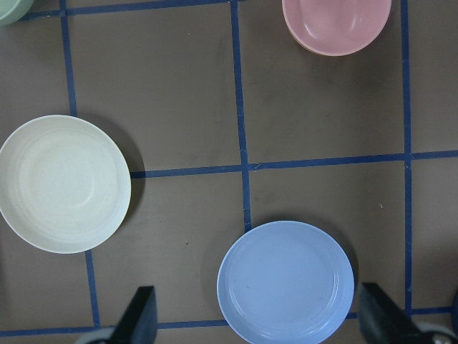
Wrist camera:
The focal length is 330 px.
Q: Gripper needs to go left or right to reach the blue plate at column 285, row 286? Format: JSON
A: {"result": "right"}
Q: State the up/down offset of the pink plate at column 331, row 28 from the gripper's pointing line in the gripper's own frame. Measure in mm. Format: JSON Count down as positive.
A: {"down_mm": -231}
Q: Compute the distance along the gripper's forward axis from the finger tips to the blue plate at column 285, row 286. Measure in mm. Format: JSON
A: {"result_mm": 339}
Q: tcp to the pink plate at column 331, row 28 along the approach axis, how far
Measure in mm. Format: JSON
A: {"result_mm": 327}
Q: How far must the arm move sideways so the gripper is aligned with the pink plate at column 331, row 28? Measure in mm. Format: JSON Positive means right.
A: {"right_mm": 129}
